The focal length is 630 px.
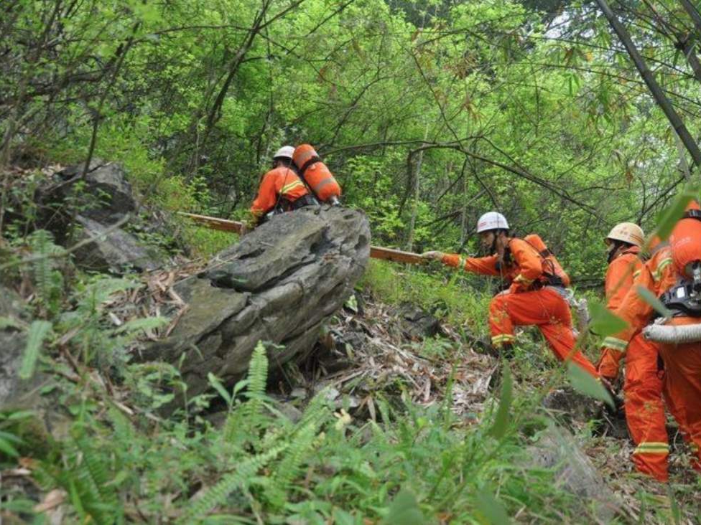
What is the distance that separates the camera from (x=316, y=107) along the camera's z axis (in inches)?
456

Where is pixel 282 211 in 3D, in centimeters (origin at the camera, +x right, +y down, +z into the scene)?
(-79, -59, 726)

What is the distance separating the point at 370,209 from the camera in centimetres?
1242

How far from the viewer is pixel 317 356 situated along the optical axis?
17.7 ft

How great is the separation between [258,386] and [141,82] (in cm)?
651

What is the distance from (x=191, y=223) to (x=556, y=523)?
4699 millimetres

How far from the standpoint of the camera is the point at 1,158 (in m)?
3.15

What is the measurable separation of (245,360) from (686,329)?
10.8 feet

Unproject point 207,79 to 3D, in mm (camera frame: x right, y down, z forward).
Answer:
(-2227, -2854, 9783)

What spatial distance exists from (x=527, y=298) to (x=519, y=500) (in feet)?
15.1

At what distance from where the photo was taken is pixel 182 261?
510 cm

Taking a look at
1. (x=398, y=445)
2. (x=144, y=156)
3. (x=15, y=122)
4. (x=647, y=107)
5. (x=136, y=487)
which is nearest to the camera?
(x=136, y=487)

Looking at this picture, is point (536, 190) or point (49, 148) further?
point (536, 190)

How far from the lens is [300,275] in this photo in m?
4.65

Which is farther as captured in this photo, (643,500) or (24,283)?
(643,500)

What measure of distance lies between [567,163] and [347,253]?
10576 mm

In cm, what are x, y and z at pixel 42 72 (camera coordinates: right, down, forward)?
(-221, -137, 447)

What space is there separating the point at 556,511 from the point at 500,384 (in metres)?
3.27

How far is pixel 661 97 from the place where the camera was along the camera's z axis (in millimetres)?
4925

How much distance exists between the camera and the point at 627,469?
17.0 ft

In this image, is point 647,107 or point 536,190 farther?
point 536,190

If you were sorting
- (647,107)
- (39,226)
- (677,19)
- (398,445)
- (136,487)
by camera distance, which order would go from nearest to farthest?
1. (136,487)
2. (398,445)
3. (39,226)
4. (677,19)
5. (647,107)

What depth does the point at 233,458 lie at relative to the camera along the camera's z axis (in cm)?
251
